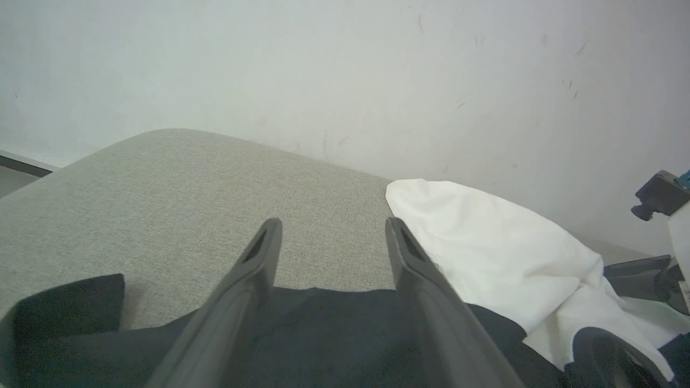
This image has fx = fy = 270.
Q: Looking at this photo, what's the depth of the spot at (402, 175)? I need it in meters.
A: 0.582
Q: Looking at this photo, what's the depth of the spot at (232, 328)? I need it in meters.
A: 0.061
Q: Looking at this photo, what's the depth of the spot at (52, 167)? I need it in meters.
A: 0.763
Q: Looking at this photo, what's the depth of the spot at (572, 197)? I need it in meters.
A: 0.543
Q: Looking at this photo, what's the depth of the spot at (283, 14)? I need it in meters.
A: 0.456
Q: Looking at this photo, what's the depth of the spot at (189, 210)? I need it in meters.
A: 0.263
